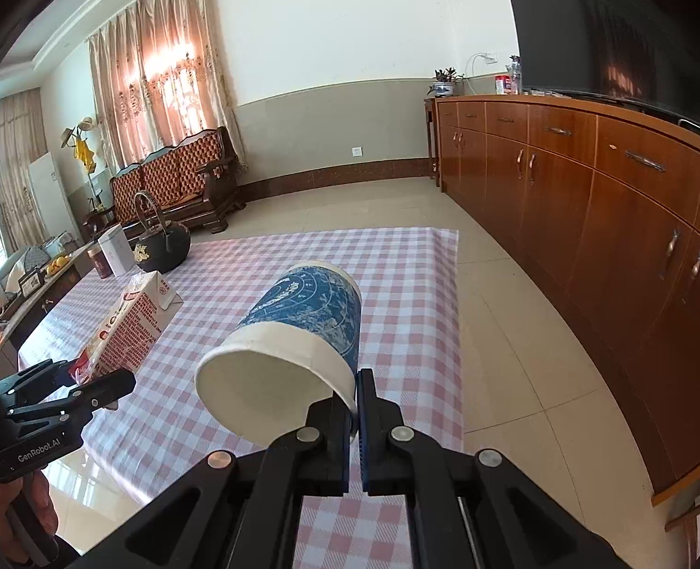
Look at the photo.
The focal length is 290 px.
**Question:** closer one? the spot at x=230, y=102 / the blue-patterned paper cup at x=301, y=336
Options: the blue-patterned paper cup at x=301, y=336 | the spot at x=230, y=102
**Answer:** the blue-patterned paper cup at x=301, y=336

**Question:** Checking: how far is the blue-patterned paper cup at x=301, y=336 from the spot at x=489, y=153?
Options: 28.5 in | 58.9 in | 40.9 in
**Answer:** 58.9 in

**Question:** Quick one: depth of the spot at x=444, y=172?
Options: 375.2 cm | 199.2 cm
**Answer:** 199.2 cm

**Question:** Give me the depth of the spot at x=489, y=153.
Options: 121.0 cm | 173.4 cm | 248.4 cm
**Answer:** 121.0 cm

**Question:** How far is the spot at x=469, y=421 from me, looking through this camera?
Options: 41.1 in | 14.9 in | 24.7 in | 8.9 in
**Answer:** 24.7 in

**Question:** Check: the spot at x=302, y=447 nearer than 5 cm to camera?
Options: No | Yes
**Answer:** No

